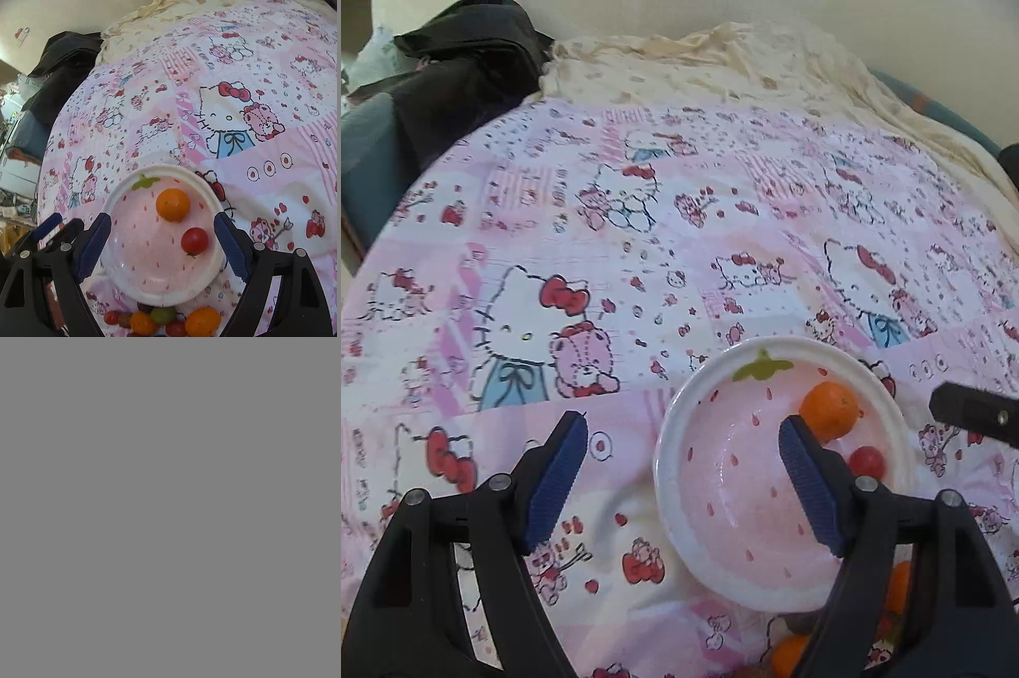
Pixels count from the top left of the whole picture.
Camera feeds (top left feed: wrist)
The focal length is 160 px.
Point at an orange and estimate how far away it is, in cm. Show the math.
Position in the image: (173, 205)
Edge pixels: (158, 195), (187, 214)
Apparent span = √((187 − 158)² + (214 − 195)²) = 35 px
Physical span ≈ 4.3 cm
Depth = focal length × physical span ÷ apparent span = 160 × 4.3 ÷ 35 = 19.7 cm
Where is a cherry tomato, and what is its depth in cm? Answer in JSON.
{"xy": [194, 241], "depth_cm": 17.0}
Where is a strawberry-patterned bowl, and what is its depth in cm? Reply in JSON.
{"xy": [161, 285], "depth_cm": 18.1}
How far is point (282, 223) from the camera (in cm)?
12.6
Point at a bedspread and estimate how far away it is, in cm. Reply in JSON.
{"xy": [285, 182], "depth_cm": 13.5}
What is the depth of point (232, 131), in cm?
19.1
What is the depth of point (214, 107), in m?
0.218
